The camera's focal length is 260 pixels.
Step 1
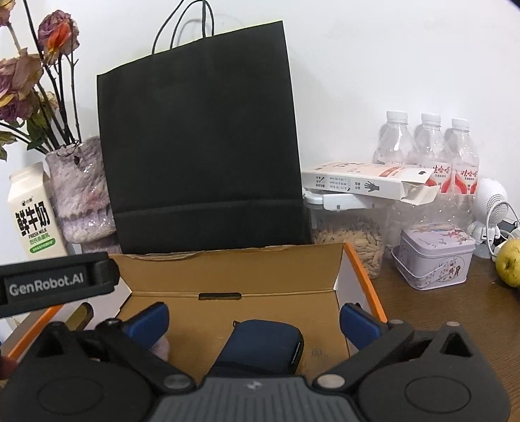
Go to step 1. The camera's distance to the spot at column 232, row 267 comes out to 12.3 inches.
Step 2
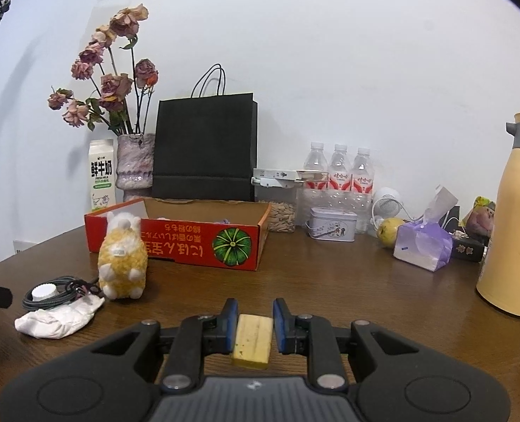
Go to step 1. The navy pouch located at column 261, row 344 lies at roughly 8.2 inches from the camera.
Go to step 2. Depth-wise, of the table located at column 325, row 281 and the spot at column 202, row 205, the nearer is the table located at column 325, row 281.
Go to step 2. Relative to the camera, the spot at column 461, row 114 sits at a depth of 23.3 inches.
